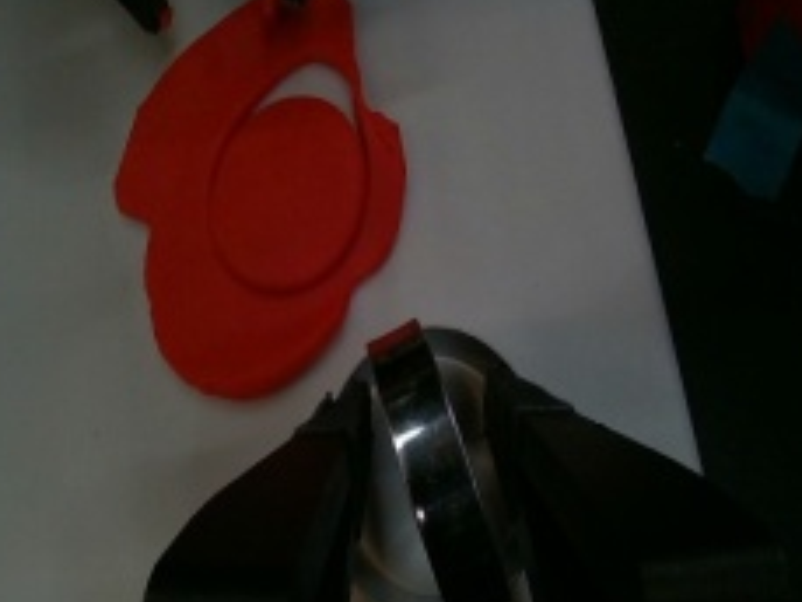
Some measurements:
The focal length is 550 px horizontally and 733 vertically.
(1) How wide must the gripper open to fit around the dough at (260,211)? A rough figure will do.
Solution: 8 centimeters
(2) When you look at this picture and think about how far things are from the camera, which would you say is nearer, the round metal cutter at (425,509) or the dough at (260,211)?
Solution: the round metal cutter
